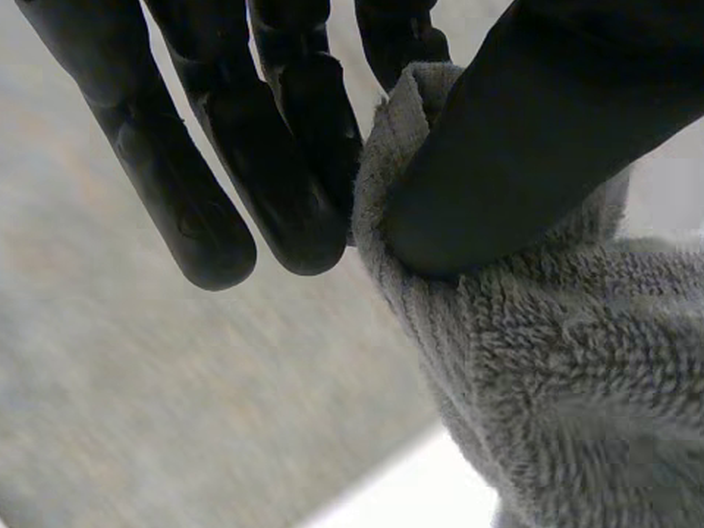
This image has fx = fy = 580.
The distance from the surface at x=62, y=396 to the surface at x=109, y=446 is 0.073 metres.
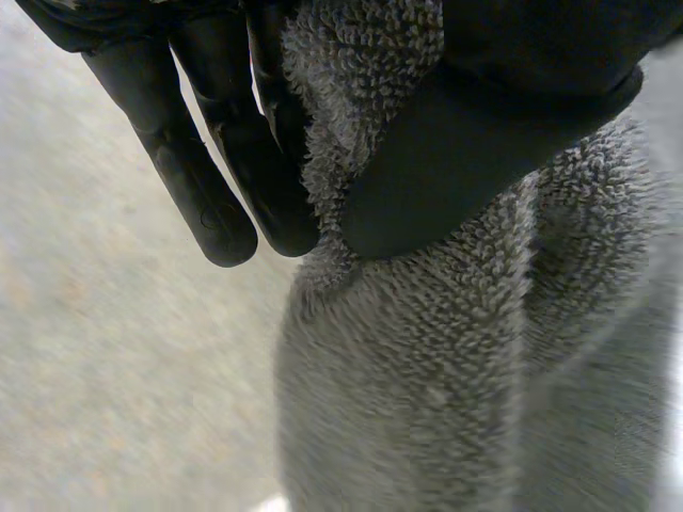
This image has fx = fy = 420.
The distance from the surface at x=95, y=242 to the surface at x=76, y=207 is 0.055 metres.
